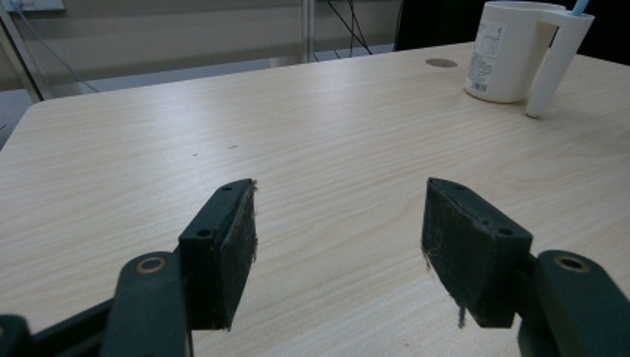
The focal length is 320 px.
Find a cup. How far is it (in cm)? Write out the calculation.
Location: (505, 52)
Endpoints: (479, 31), (569, 62)
Span in the image = sqrt((569 - 479)**2 + (62 - 31)**2) = 95 px
Actual span ~ 9.2 cm
Distance from the camera = focal length * actual span / span in the image = 320 * 9.2 / 95 = 31.0 cm
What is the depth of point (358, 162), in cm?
26.8
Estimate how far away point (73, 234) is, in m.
0.198
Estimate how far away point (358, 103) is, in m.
0.367
